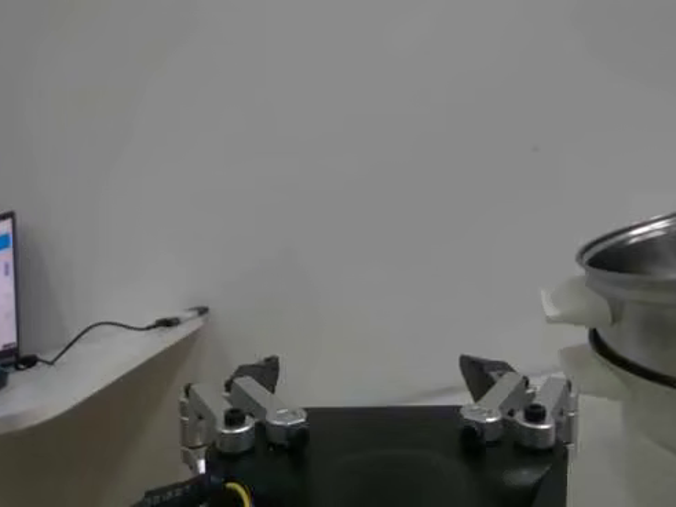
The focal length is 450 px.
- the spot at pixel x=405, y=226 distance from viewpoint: 67.3 centimetres
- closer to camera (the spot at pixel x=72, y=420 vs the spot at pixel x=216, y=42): the spot at pixel x=216, y=42
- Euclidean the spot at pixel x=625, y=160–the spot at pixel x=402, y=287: 35.5 centimetres
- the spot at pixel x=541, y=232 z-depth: 64.2 centimetres
